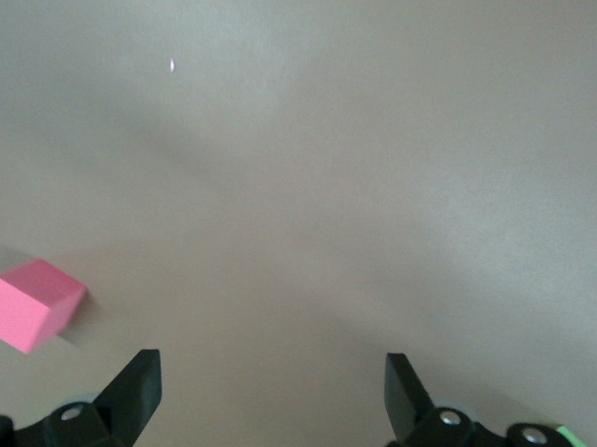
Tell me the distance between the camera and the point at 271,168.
The depth is 38 cm.
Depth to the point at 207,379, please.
Its depth is about 44 cm.
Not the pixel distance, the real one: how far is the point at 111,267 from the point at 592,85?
Roughly 51 cm.
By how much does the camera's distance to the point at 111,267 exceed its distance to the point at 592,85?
About 6 cm.
